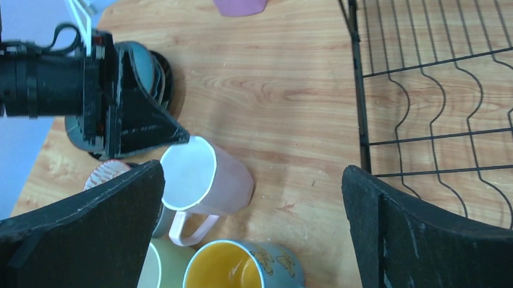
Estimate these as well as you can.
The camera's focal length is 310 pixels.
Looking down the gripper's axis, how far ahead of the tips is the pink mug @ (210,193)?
7 centimeters.

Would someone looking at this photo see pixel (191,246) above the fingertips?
No.

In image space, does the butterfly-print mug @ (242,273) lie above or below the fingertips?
Below.

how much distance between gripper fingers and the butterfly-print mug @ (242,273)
25 centimeters.

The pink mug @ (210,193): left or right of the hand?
Left.

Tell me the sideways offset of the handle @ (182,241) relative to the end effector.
8 centimeters to the left.

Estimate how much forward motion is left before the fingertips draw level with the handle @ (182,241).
4 centimeters.

